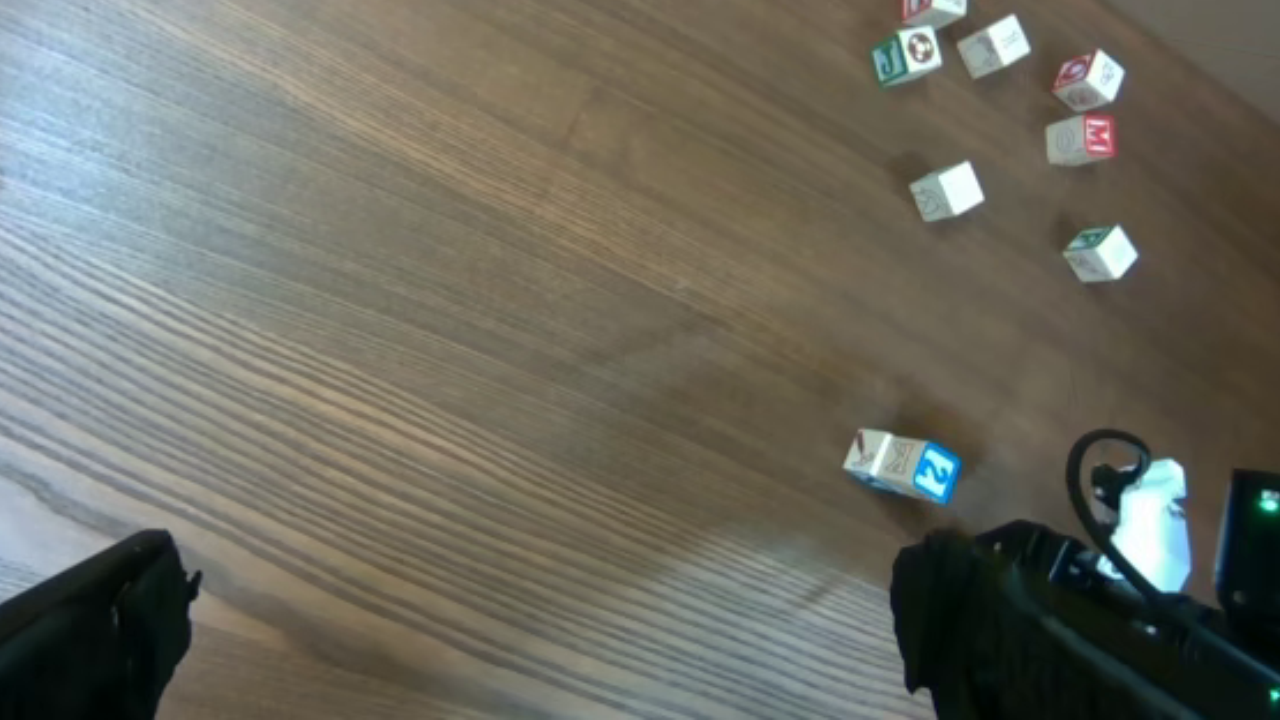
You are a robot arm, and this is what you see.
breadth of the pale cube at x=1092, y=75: 0.04 metres.
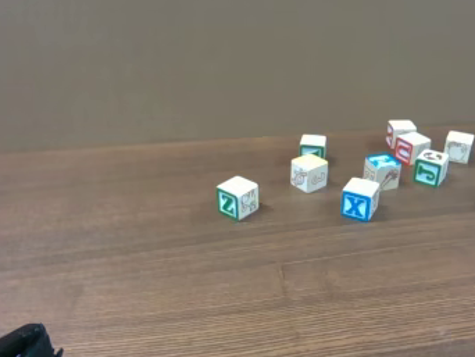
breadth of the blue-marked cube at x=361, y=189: 0.04 metres.
